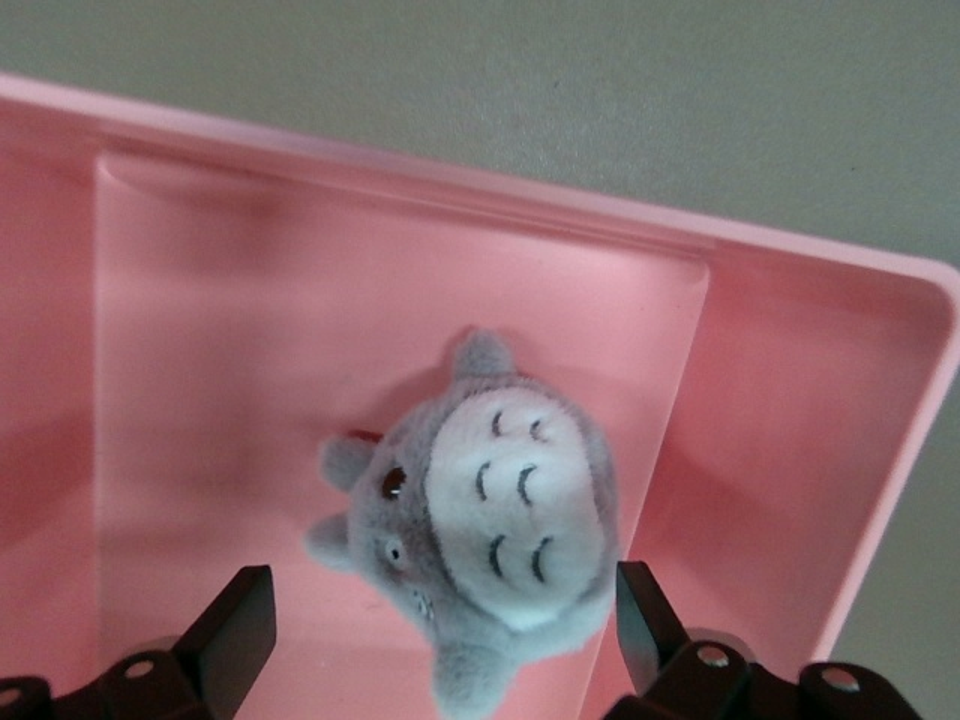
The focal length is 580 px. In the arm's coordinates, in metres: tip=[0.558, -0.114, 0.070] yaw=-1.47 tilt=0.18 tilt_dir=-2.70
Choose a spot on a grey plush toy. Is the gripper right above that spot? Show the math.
Grey plush toy: pixel (477, 521)
Where the gripper would land: (445, 573)
Error right in the image ≈ 0.009 m
Error up in the image ≈ 0.016 m
Image right, in the arm's axes = (cos(yaw), sin(yaw)) = (cos(-1.47), sin(-1.47)) = (0.101, -0.995)
Image up, in the arm's axes = (-sin(yaw), cos(yaw)) = (0.995, 0.101)
Move = error right × image right + error up × image up = 0.009 × (0.101, -0.995) + 0.016 × (0.995, 0.101) = (0.017, -0.007) m
New position = tip + move = (0.558, -0.114) + (0.017, -0.007) = (0.575, -0.121) m
Distance to move = √(0.017² + (-0.007)²) = 0.018 m
Lined up (within 0.02 m)? 0.018 < 0.02, so yes
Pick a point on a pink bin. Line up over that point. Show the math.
Pink bin: pixel (228, 293)
Where the gripper would land: (445, 573)
Error right in the image ≈ -0.075 m
Error up in the image ≈ 0.070 m
Image right, in the arm's axes = (cos(yaw), sin(yaw)) = (cos(-1.47), sin(-1.47)) = (0.101, -0.995)
Image up, in the arm's axes = (-sin(yaw), cos(yaw)) = (0.995, 0.101)
Move = error right × image right + error up × image up = -0.075 × (0.101, -0.995) + 0.070 × (0.995, 0.101) = (0.062, 0.082) m
New position = tip + move = (0.558, -0.114) + (0.062, 0.082) = (0.620, -0.032) m
Distance to move = √(0.062² + 0.082²) = 0.103 m
Lined up already (within 0.02 m)? 0.103 ≥ 0.02, so no
